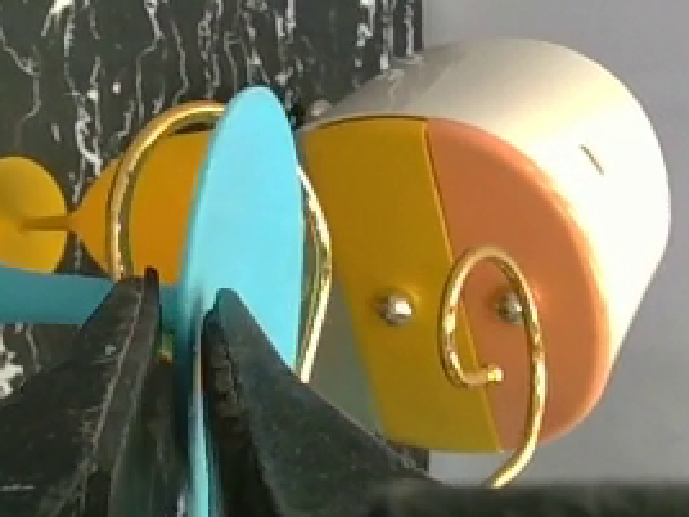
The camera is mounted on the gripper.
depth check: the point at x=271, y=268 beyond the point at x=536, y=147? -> nope
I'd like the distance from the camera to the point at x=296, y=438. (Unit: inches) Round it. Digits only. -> 3
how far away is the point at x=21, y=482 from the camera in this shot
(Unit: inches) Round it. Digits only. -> 3
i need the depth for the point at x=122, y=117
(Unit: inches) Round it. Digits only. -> 24
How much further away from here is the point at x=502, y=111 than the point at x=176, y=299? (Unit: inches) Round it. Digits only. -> 18
